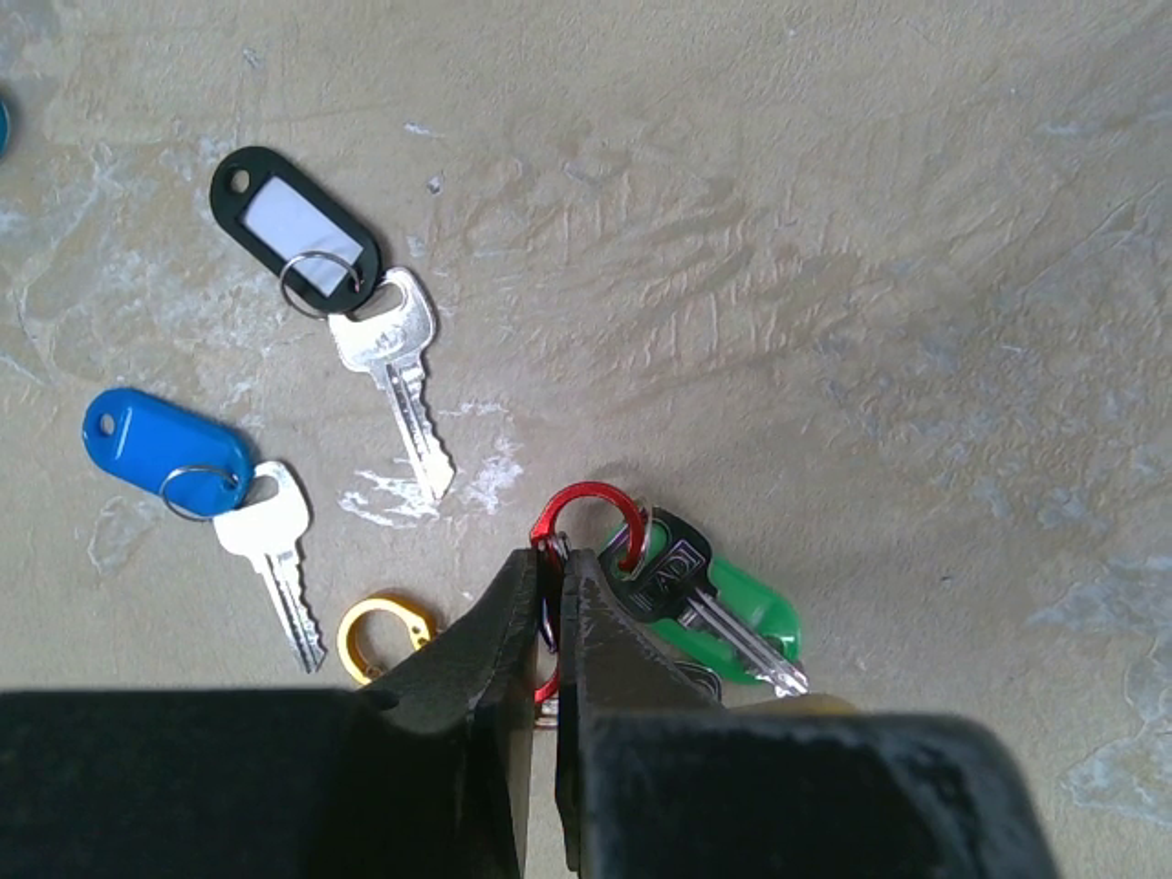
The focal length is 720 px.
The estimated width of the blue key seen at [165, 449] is 2.3 cm.
